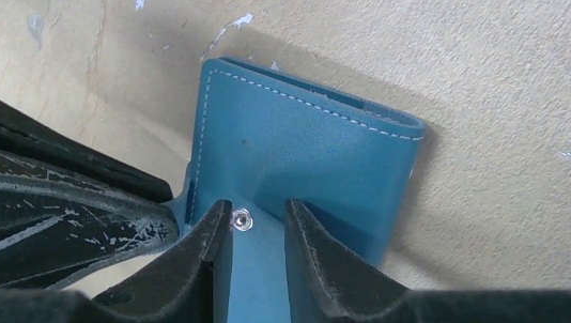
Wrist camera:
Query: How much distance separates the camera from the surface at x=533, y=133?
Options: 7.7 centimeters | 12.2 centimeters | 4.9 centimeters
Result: 12.2 centimeters
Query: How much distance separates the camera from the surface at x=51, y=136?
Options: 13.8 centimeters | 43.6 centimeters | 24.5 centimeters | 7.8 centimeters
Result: 13.8 centimeters
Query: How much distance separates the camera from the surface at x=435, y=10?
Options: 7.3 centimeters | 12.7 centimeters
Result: 12.7 centimeters
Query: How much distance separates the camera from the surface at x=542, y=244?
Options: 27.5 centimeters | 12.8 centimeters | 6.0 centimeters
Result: 12.8 centimeters
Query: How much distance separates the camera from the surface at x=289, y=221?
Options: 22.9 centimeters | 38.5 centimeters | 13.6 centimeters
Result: 13.6 centimeters
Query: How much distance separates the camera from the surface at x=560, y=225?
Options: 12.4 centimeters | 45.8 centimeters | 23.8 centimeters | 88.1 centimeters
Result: 12.4 centimeters
